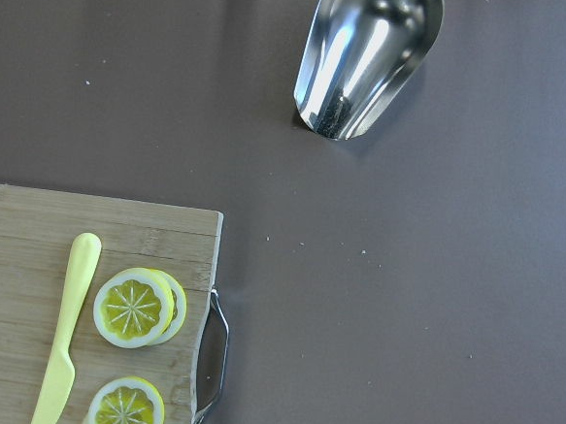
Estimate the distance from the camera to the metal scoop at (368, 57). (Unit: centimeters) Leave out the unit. 36.2
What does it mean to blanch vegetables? Boil briefly, then chill in ice water
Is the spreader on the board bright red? No, the spreader is pale yellow.
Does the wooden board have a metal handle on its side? Yes, there's a metal handle on its right edge.
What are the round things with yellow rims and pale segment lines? They look like lemon slices.
